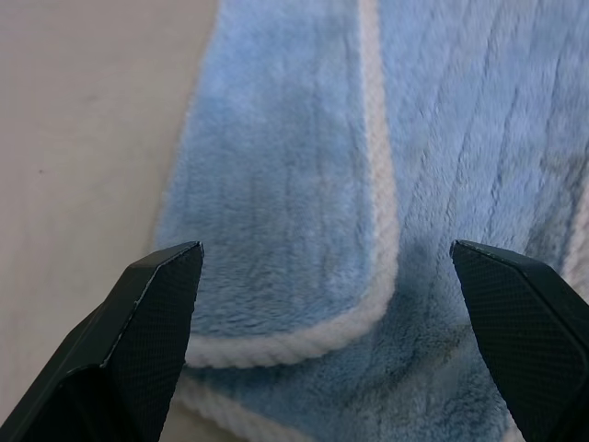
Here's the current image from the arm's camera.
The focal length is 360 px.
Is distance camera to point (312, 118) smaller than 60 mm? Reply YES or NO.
NO
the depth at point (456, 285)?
103 mm
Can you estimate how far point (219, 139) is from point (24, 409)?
110 mm
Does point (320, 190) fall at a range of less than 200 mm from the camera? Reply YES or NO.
YES
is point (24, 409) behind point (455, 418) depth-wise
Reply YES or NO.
NO
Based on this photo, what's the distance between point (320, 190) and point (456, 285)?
50 mm
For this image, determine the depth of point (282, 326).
102 mm
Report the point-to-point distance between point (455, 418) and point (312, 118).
106 mm
